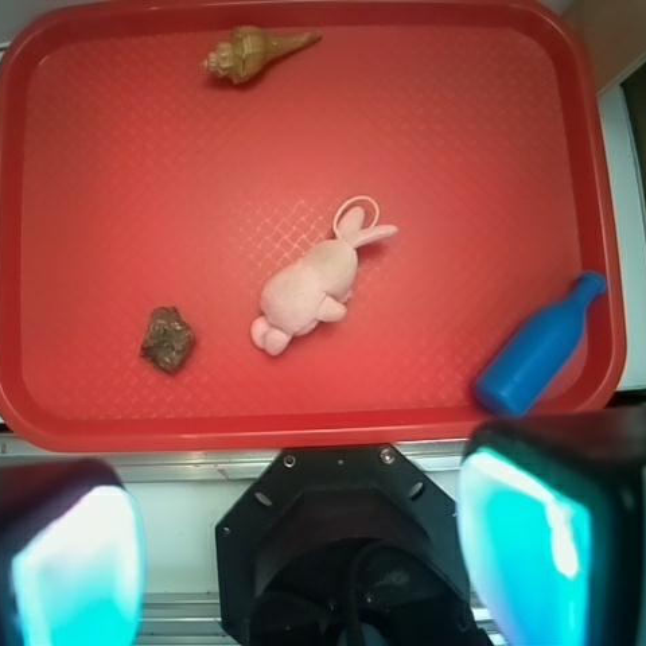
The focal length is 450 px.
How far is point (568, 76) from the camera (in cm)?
29.7
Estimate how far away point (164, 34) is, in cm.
30.0
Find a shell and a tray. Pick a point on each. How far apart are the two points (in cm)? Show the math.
Shell: pixel (253, 51), depth ≈ 27.7 cm
Tray: pixel (58, 202), depth ≈ 28.8 cm
Difference across the image ≈ 16.1 cm
Depth difference = 28.8 - 27.7 = 1.1 cm
Straight-line distance = sqrt(difference across the image^2 + depth difference^2) = sqrt(16.1^2 + 1.1^2) = 16.1 cm
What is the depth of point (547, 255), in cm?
29.1
